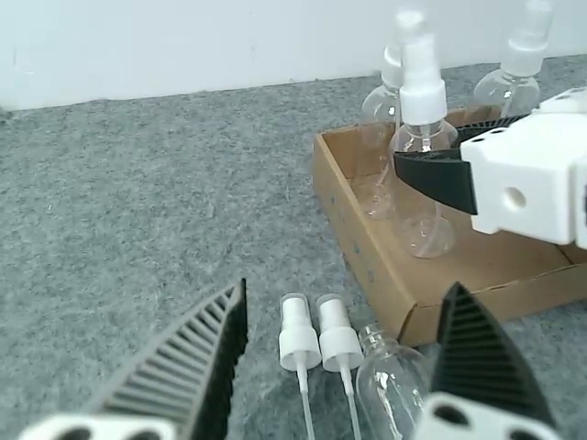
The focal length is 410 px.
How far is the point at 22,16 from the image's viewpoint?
16.83 inches

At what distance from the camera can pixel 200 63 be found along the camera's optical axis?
493mm

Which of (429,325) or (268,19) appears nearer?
(429,325)

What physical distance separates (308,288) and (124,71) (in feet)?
1.165

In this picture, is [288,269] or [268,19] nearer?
[288,269]

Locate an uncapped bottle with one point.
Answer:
(394, 376)

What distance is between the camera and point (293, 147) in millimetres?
419

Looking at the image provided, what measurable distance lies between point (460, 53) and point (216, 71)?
311 mm

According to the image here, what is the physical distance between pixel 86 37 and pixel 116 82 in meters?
0.057

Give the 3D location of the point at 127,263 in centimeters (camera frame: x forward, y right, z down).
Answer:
(32.3, -12.9, 3.2)

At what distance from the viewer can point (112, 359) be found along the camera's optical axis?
0.904 ft

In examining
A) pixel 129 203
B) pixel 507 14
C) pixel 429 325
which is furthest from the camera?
pixel 507 14

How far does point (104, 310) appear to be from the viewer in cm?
29.7

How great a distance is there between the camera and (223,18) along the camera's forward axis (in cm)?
46.2

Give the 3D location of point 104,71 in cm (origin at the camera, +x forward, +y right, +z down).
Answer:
(48.1, -21.8, -17.5)

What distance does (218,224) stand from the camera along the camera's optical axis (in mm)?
348

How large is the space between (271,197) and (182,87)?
23.1 cm

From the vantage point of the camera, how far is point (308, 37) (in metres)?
0.490
